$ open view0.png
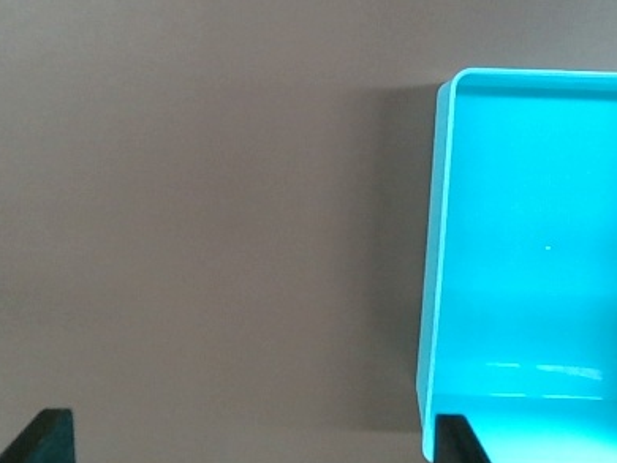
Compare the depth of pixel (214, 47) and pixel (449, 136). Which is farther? Pixel (214, 47) is farther.
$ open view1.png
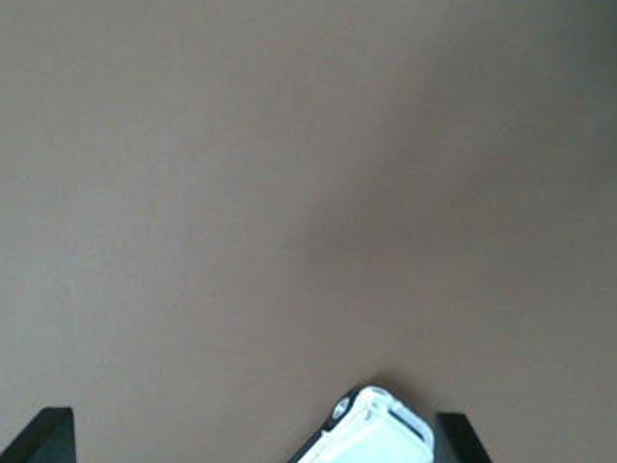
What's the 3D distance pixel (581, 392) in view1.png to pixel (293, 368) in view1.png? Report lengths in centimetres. I'd say 14.8 cm.
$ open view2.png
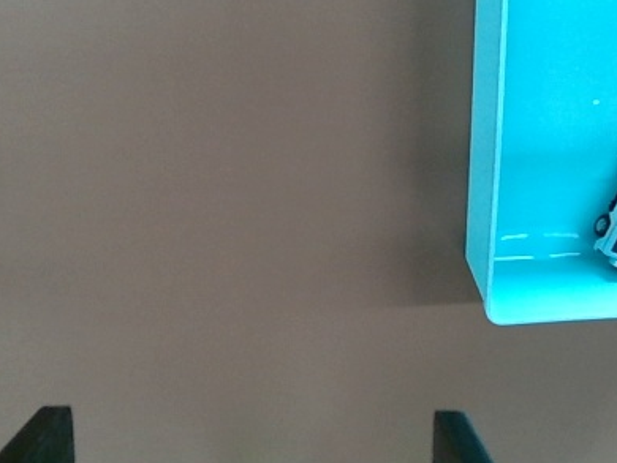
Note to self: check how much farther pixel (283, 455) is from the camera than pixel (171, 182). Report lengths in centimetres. by 11.4 cm
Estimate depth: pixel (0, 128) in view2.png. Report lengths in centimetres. 54.0 cm from the camera.
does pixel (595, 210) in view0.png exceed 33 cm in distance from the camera yep
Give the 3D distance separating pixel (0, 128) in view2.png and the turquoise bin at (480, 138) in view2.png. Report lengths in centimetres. About 42.2 cm, straight-line.
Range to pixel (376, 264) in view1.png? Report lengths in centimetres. Maybe 31.1 cm.
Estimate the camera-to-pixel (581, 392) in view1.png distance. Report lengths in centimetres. The depth is 31.8 cm.
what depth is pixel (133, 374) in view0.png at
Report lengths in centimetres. 61.1 cm.
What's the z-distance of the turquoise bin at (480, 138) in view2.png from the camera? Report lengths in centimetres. It's about 51.6 cm away.
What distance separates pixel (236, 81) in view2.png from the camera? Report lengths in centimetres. Approximately 53.1 cm.
